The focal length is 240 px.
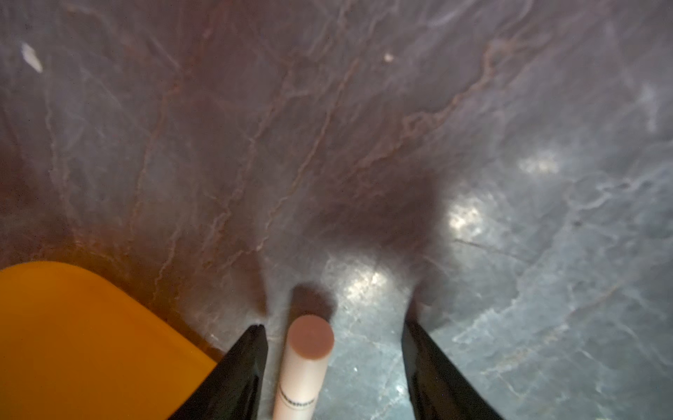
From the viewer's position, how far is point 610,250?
71 millimetres

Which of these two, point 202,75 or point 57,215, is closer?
point 202,75

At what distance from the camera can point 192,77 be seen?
70 millimetres

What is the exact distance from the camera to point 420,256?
8.2 cm

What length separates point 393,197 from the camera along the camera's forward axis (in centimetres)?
7.5

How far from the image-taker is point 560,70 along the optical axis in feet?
0.18

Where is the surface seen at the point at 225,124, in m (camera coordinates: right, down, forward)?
(-0.033, -0.024, 0.074)

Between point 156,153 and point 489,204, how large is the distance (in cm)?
11.0

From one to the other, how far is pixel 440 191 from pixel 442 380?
51 mm

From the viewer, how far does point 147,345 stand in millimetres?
97

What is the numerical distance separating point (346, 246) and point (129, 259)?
0.318 feet

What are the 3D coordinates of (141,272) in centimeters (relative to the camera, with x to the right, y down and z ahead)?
(-8.6, 2.8, 10.6)

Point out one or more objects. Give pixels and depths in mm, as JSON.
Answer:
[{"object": "pink lipstick", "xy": [307, 357], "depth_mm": 85}]

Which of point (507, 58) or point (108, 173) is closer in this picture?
point (507, 58)

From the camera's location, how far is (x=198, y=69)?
0.07 m

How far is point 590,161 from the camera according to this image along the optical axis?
63 millimetres

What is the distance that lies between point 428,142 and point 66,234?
0.500 ft

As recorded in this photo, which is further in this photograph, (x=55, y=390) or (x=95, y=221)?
(x=95, y=221)
